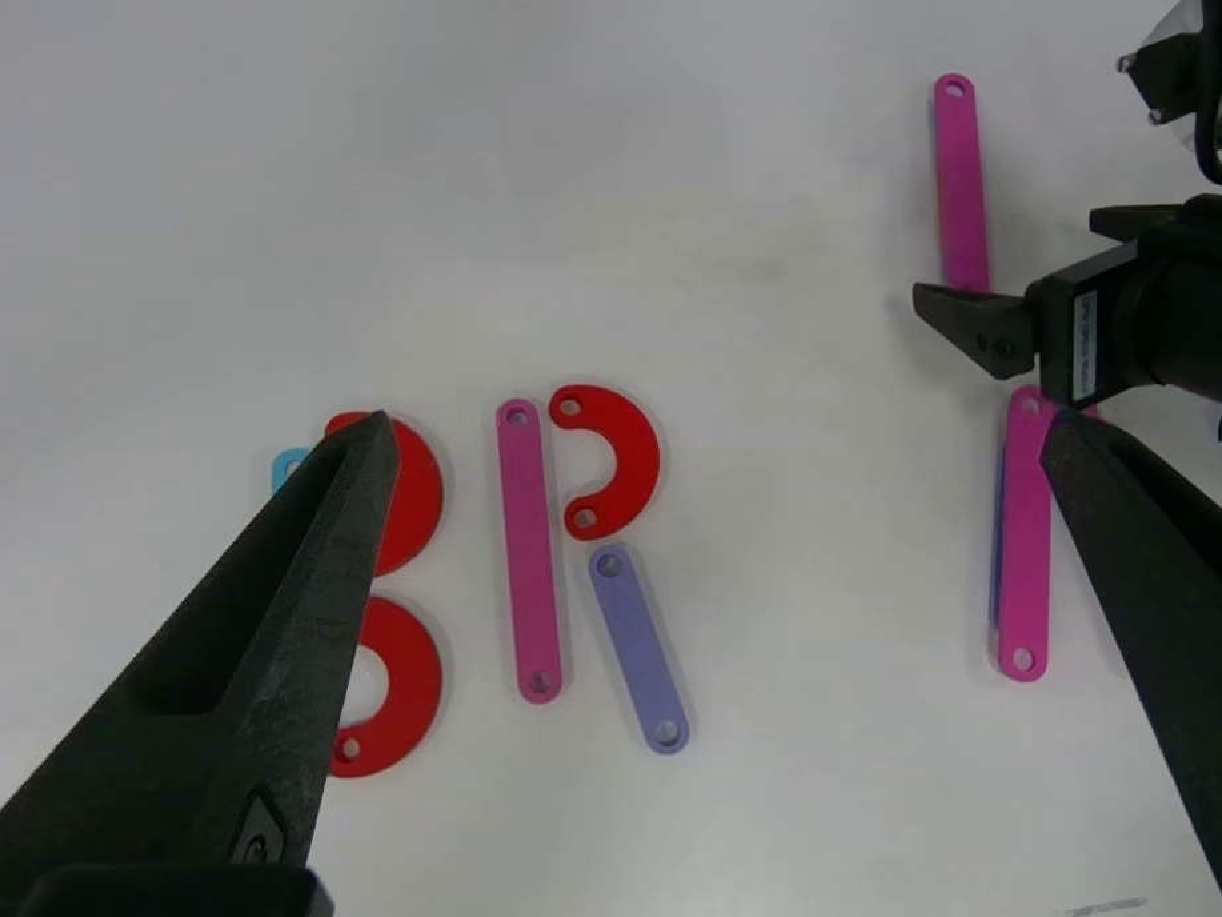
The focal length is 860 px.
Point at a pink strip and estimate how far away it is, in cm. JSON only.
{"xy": [519, 417], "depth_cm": 38.0}
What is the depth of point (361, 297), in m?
0.395
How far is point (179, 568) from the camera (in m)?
0.357
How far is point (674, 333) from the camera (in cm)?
39.7
